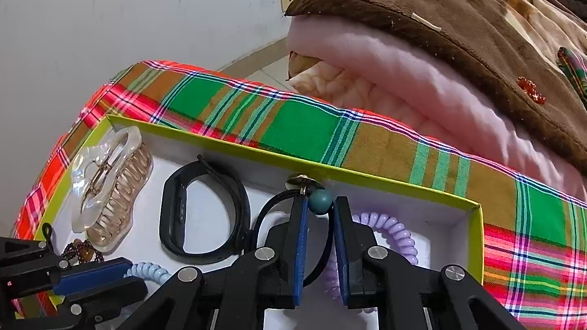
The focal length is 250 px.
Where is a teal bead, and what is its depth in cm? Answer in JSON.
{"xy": [320, 200], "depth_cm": 12.1}
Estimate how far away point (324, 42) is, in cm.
32.3
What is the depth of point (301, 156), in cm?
16.3
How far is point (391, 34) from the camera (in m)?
0.27
